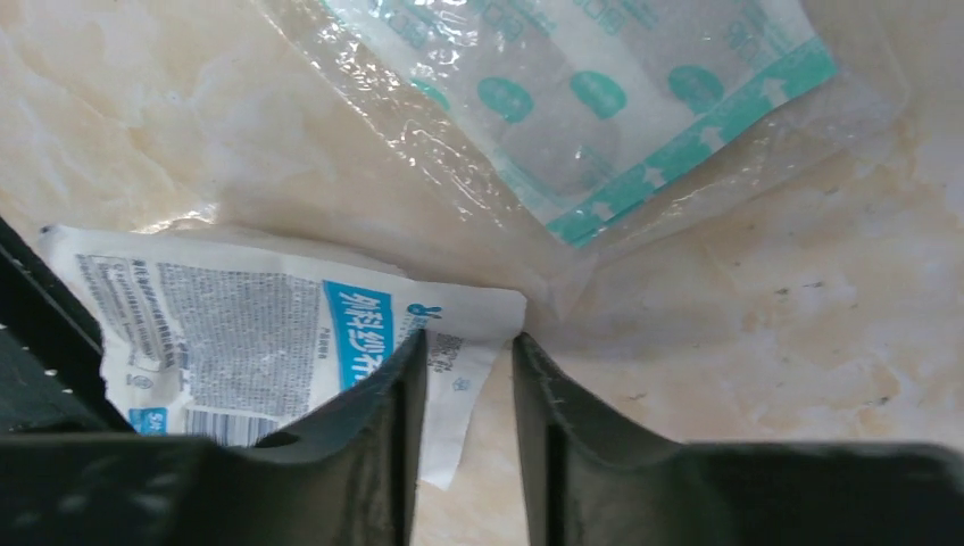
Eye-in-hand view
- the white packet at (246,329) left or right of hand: left
